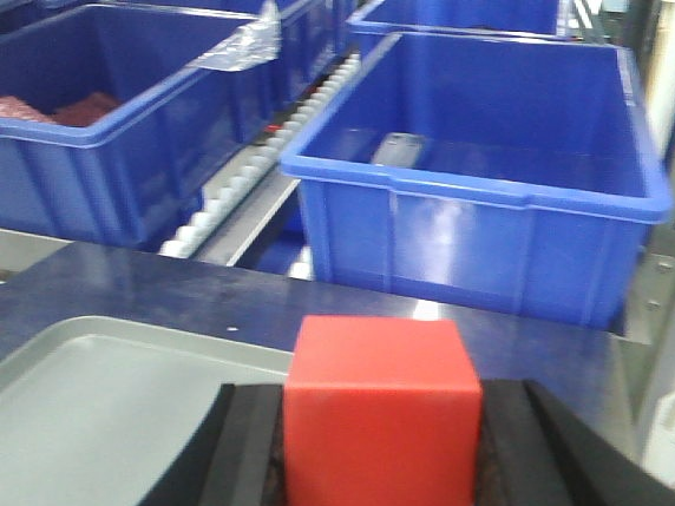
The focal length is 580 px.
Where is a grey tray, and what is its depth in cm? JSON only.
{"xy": [94, 413], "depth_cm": 42.2}
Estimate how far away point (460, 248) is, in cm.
53.3
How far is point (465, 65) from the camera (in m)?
0.859
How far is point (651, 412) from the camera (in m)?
0.844
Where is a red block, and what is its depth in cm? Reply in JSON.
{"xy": [380, 429], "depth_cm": 10.2}
